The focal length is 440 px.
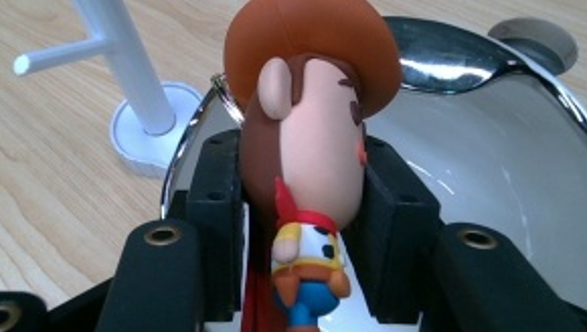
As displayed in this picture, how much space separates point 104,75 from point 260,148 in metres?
0.242

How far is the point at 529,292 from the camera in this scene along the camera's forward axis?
0.205 feet

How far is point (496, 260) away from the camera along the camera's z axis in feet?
0.226

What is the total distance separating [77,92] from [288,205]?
25.4 cm

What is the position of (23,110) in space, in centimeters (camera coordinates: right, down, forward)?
(-18.1, -3.7, 27.8)

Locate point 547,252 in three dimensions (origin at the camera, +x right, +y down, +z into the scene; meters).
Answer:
(0.079, 0.027, 0.145)

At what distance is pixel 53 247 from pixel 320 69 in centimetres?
20.3

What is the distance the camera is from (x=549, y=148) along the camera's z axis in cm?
13.6

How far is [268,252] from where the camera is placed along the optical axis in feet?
0.290

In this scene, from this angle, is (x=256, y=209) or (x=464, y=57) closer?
(x=256, y=209)

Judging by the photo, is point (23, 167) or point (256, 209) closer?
point (256, 209)

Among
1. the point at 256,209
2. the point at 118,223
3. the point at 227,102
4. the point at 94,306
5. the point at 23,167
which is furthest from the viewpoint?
the point at 23,167

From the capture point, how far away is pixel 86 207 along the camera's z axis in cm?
23.9

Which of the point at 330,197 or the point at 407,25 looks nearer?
the point at 330,197

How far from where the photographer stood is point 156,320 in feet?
0.177

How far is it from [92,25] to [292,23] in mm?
121

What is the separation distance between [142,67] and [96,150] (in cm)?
8.0

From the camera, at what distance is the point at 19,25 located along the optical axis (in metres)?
0.322

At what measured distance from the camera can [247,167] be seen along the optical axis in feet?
0.290

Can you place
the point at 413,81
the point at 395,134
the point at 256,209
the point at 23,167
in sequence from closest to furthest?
the point at 256,209 < the point at 413,81 < the point at 395,134 < the point at 23,167

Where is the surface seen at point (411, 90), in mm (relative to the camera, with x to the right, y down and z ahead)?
(31, -20, 119)

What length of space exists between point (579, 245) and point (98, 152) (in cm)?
23.7

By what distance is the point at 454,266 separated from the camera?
2.65 inches
